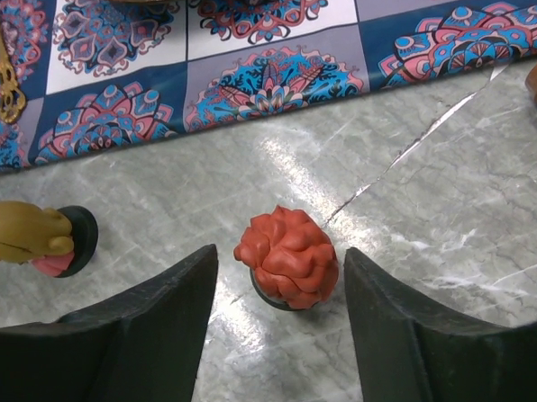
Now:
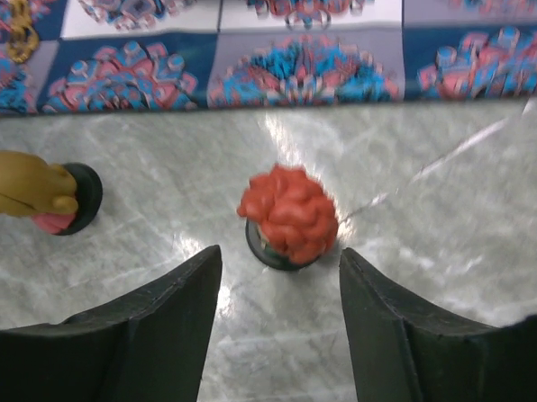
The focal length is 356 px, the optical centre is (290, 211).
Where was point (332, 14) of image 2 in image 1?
[291, 26]
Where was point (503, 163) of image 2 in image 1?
[479, 134]
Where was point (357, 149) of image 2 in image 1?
[333, 146]
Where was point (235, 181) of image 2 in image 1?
[221, 197]
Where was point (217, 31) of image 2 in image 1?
[186, 61]
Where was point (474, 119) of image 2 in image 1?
[442, 96]
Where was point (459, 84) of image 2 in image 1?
[420, 67]
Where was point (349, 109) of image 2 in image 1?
[319, 109]
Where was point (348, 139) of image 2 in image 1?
[323, 139]
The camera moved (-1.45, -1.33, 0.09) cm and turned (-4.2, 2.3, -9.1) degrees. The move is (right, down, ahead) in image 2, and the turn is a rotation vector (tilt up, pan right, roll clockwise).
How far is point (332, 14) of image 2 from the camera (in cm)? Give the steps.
In image 1: (291, 26)
Lens distortion: small
Corrected for the turn = (291, 26) rotated by (4.2, -2.3, 9.1) degrees = (309, -7)
Shift in x = 309 - 332 = -23 px
Pixels from centre = 309 - 290 = 19 px
Depth = (focal length * move right - pixels from centre * move ahead) / shift = (356 * (-1.45) - 19 * 0.09) / (-23) = (-516.2 - 1.71) / (-23) = -517.91 / (-23) = 22.5 cm
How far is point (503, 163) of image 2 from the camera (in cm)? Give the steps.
In image 1: (479, 134)
Lens distortion: small
Corrected for the turn = (479, 134) rotated by (4.2, -2.3, 9.1) degrees = (476, 138)
Shift in x = 476 - 503 = -27 px
Pixels from centre = 476 - 290 = 186 px
Depth = (focal length * move right - pixels from centre * move ahead) / shift = (356 * (-1.45) - 186 * 0.09) / (-27) = (-516.2 - 16.74) / (-27) = -532.94 / (-27) = 19.7 cm
